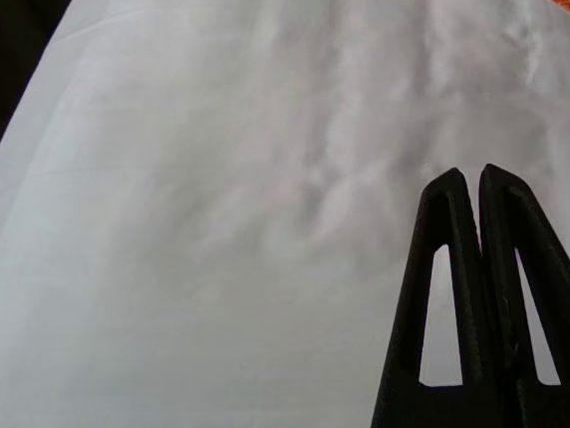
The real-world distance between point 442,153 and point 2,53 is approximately 108.8cm.
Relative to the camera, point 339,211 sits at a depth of 34.7cm.
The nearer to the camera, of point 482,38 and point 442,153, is point 442,153.
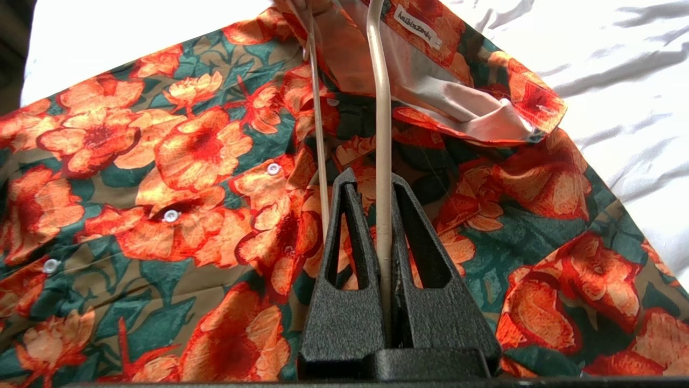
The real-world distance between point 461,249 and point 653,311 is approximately 13.4cm.
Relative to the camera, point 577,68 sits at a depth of 38.1cm.
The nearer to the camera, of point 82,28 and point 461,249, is point 461,249.
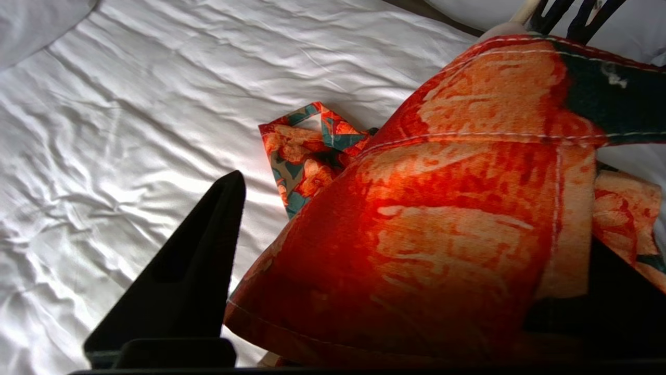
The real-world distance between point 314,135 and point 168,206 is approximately 21.6cm.
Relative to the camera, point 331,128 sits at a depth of 45.0cm.
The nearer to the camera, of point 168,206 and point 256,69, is point 168,206.
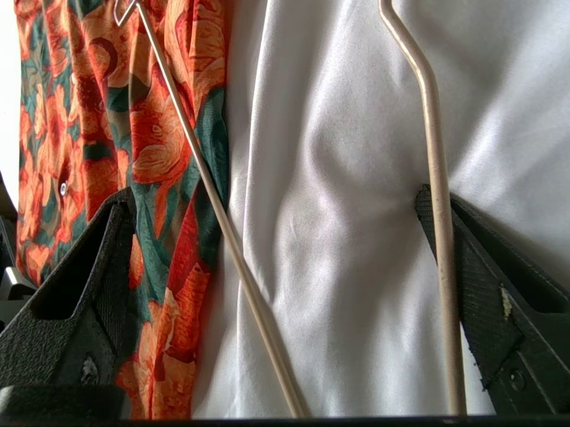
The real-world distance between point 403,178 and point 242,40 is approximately 9.4cm.
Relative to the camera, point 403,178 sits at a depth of 11.5cm.
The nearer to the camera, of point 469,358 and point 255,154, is point 469,358.
